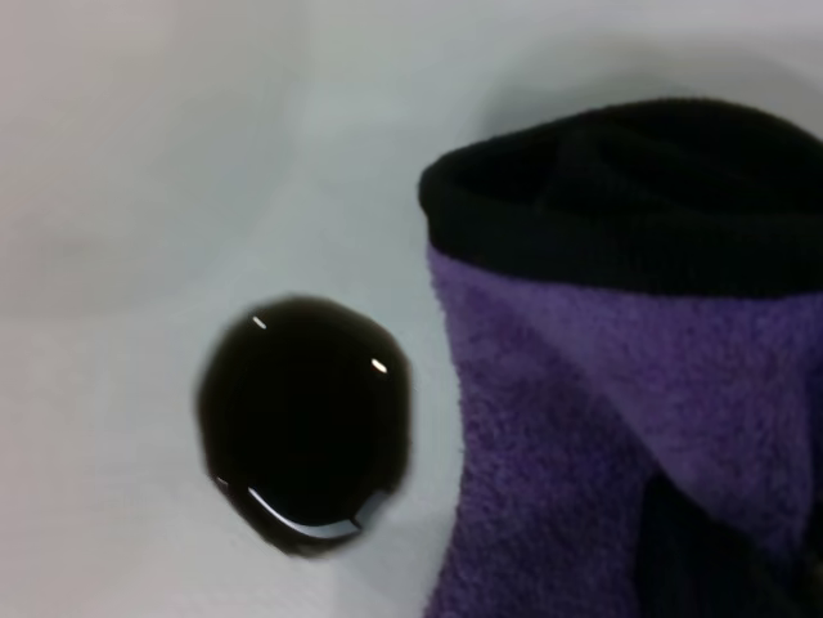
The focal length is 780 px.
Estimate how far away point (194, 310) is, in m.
0.139
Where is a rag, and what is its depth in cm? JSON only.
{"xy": [580, 425], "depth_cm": 10.4}
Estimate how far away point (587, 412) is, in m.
0.103
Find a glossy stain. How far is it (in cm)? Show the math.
Location: (305, 417)
Opposite edges: (304, 298), (304, 555)
Apparent size = 555 - 298 = 257 px
Physical size ≈ 4.7 cm
Distance = focal length * physical size / apparent size = 780 * 4.7 / 257 = 14.3 cm
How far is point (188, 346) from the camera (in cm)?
14.0
